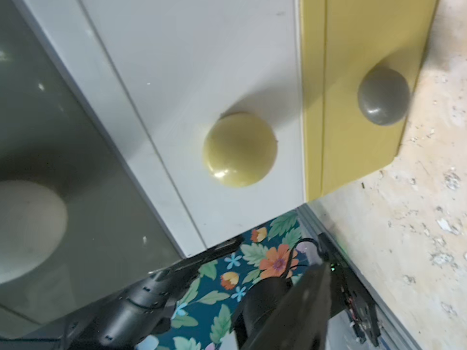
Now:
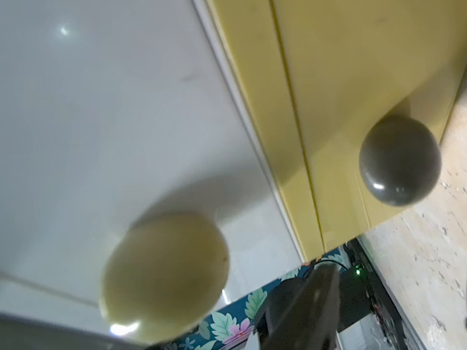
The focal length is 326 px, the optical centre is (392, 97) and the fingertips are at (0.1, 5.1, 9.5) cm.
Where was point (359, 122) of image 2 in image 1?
[358, 68]
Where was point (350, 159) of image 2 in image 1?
[351, 99]
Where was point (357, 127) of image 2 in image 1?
[358, 71]
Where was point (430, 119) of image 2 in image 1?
[404, 71]
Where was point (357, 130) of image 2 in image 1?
[357, 74]
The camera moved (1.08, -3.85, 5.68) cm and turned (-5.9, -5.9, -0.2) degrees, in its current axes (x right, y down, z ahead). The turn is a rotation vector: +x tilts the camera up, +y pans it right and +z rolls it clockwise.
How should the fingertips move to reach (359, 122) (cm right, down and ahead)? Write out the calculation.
In image 1: (358, 68)
Lens distortion: small
With the camera's turn undone = (358, 68) rotated by (5.9, 5.9, 0.2) degrees = (392, 34)
Shift in y = 34 − 122 = -88 px
Pixels from centre = 34 − 97 = -63 px
Depth = (focal length × move down − pixels from centre × move ahead) / shift = (326 × (-3.85) − (-63) × 5.68) / (-88) = (-1255.1 − (-357.84)) / (-88) = -897.26 / (-88) = 10.2 cm
Right of the camera = (x − centre x) × depth / focal length = (359 − 392) × 10.2 / 326 = -1.0 cm
Down from the camera = (y − centre y) × depth / focal length = (122 − 97) × 10.2 / 326 = 0.8 cm
Offset = (right, down, depth) − fingertips = (-1.0, 0.8, 10.2) − (0.1, 5.1, 9.5) = (-1.1, -4.3, 0.7) cm
Between the fingers? no
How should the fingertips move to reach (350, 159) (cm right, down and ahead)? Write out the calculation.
In image 1: (351, 99)
Lens distortion: small
With the camera's turn undone = (351, 99) rotated by (5.9, 5.9, 0.2) degrees = (385, 65)
Shift in y = 65 − 159 = -94 px
Pixels from centre = 65 − 97 = -32 px
Depth = (focal length × move down − pixels from centre × move ahead) / shift = (326 × (-3.85) − (-32) × 5.68) / (-94) = (-1255.1 − (-181.76)) / (-94) = -1073.34 / (-94) = 11.4 cm
Right of the camera ≈ -1.5 cm
Down from the camera ≈ 2.0 cm
Offset = (right, down, depth) − fingertips = (-1.5, 2.0, 11.4) − (0.1, 5.1, 9.5) = (-1.6, -3.1, 1.9) cm
Between the fingers? no
